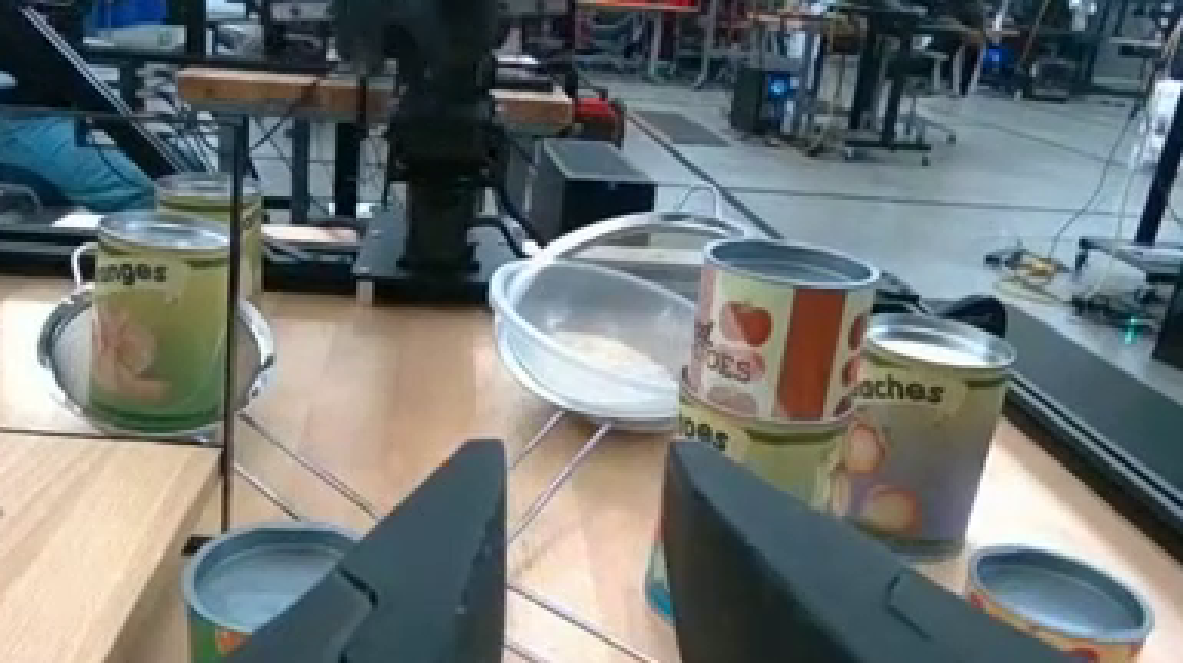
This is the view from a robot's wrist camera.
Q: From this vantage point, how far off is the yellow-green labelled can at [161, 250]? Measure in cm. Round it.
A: roughly 45 centimetres
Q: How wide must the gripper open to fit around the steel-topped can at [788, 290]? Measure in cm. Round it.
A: roughly 6 centimetres
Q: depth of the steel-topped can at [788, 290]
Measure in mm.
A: roughly 347 millimetres
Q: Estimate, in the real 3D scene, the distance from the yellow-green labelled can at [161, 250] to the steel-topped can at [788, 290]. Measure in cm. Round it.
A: roughly 28 centimetres
